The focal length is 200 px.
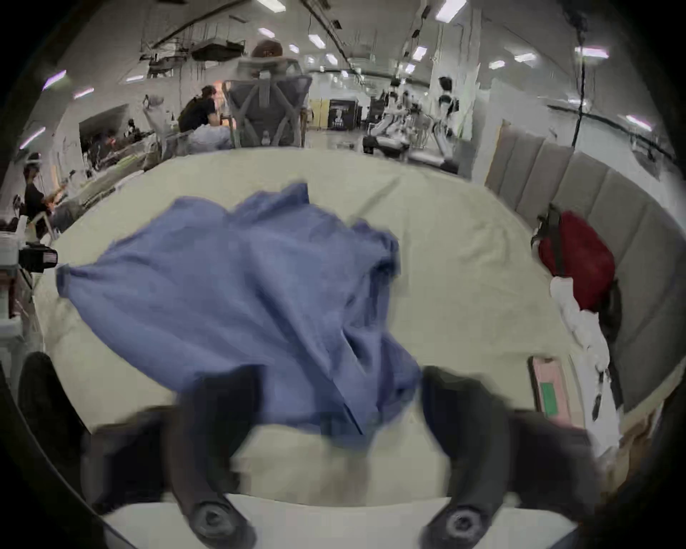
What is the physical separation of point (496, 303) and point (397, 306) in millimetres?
170

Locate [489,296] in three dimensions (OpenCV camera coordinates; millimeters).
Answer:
(224, 34, 259)

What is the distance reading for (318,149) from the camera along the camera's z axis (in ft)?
2.893

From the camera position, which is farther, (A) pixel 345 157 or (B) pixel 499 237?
(A) pixel 345 157

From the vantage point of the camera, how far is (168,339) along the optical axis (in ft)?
0.553

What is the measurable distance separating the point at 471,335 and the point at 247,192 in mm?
523

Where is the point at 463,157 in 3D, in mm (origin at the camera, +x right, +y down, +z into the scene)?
(1988, -1937, 2626)

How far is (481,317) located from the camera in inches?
9.06

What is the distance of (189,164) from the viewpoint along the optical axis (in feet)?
2.386

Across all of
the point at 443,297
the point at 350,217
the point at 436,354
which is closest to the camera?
the point at 436,354

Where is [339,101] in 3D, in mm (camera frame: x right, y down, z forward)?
(-118, -5715, 5131)

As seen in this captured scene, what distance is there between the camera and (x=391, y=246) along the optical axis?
0.274 meters

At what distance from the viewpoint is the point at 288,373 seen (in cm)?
17.1

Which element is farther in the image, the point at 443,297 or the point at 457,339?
the point at 443,297

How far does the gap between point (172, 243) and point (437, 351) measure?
407 mm

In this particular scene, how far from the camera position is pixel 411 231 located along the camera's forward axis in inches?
14.17

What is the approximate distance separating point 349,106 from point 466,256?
7.332 metres

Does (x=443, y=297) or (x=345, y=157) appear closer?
(x=443, y=297)

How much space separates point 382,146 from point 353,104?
3.993 meters

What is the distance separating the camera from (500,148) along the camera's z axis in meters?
0.647

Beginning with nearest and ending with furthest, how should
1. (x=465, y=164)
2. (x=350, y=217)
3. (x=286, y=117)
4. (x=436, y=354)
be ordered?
(x=436, y=354) < (x=350, y=217) < (x=286, y=117) < (x=465, y=164)

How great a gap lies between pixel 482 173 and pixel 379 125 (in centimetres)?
189.5

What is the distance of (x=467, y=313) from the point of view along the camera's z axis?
23.4 centimetres
